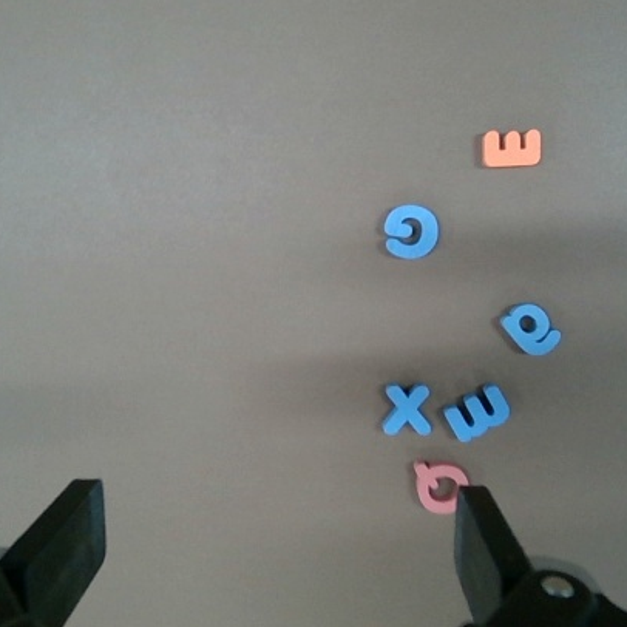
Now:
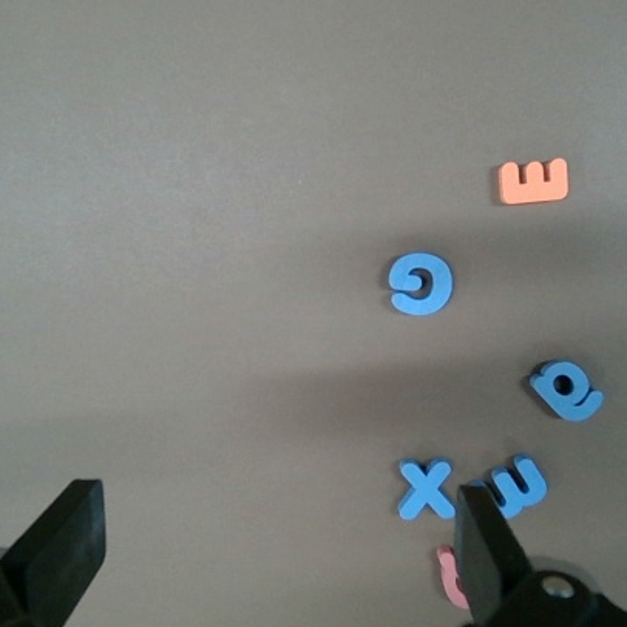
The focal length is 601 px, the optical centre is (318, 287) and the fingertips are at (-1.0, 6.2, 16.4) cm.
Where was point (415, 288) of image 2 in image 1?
[406, 235]
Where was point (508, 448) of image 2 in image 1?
[479, 377]
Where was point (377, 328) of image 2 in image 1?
[372, 269]
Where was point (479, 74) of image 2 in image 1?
[470, 54]
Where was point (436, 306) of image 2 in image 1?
[423, 251]
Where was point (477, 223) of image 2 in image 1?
[462, 182]
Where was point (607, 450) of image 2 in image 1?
[562, 382]
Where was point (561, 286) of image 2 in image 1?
[530, 240]
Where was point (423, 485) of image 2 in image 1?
[405, 406]
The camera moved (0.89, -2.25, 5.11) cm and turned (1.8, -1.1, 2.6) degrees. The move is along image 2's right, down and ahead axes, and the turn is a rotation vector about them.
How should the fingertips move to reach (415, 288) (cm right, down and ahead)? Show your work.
In image 1: (406, 235)
Lens distortion: small
With the camera's turn undone = (406, 235) rotated by (-1.8, 1.1, -2.6) degrees = (416, 250)
Parallax in y = 250 - 288 = -38 px
Pixels from centre = 250 - 287 = -37 px
Depth = (focal length · move down - pixels from centre · move ahead) / parallax = (601 · (-2.25) - (-37) · 5.11) / (-38) = (-1352.25 - (-189.07)) / (-38) = -1163.18 / (-38) = 30.6 cm
Right of the camera = (x - centre x) · depth / focal length = (415 - 318) · 30.6 / 601 = 4.9 cm
Down from the camera = (y - centre y) · depth / focal length = (288 - 287) · 30.6 / 601 = 0.1 cm
From the fingertips = (right, down, depth) - fingertips = (4.9, 0.1, 30.6) - (-1.0, 6.2, 16.4) = (5.9, -6.1, 14.2) cm
Between the fingers? no
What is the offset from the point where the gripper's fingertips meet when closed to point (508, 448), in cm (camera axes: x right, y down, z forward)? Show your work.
In image 1: (479, 377)
Lens distortion: small
With the camera's turn undone = (479, 377) rotated by (-1.8, 1.1, -2.6) degrees = (497, 389)
Parallax in y = 389 - 448 = -59 px
Pixels from centre = 389 - 287 = 102 px
Depth = (focal length · move down - pixels from centre · move ahead) / parallax = (601 · (-2.25) - 102 · 5.11) / (-59) = (-1352.25 - 521.22) / (-59) = -1873.47 / (-59) = 31.8 cm
Right of the camera = (x - centre x) · depth / focal length = (508 - 318) · 31.8 / 601 = 10.1 cm
Down from the camera = (y - centre y) · depth / focal length = (448 - 287) · 31.8 / 601 = 8.5 cm
From the fingertips = (right, down, depth) - fingertips = (10.1, 8.5, 31.8) - (-1.0, 6.2, 16.4) = (11.1, 2.3, 15.4) cm
Between the fingers? no
